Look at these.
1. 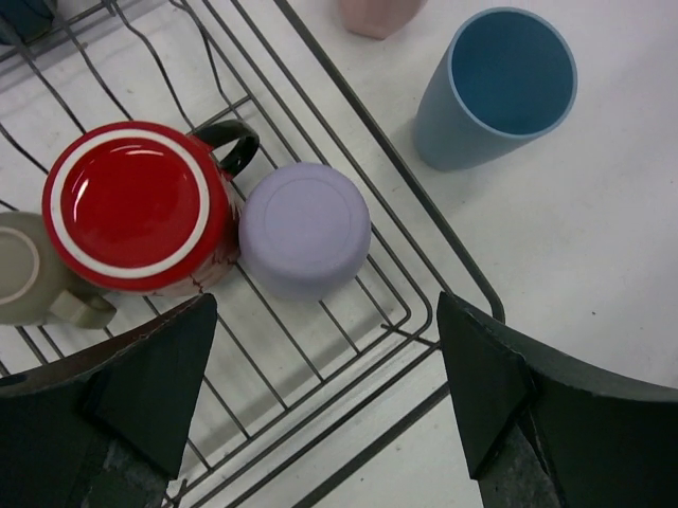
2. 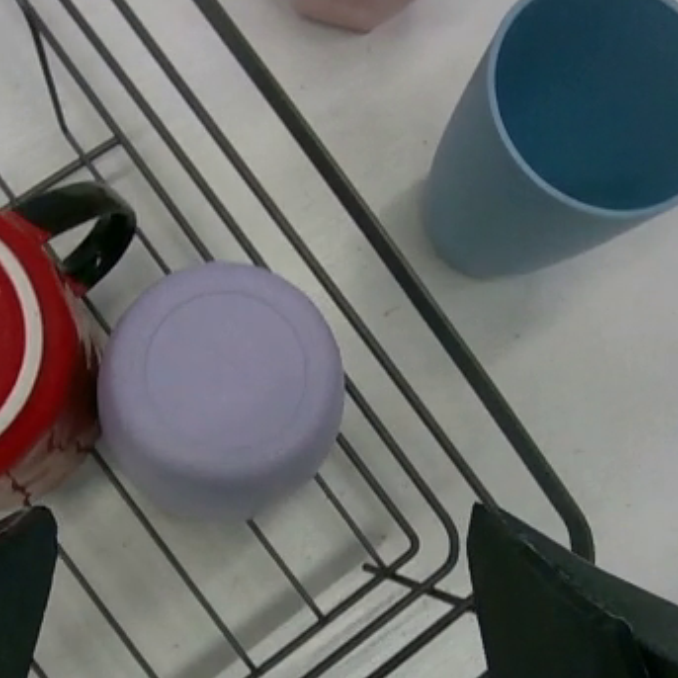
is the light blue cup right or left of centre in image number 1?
right
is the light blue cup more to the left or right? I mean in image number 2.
right
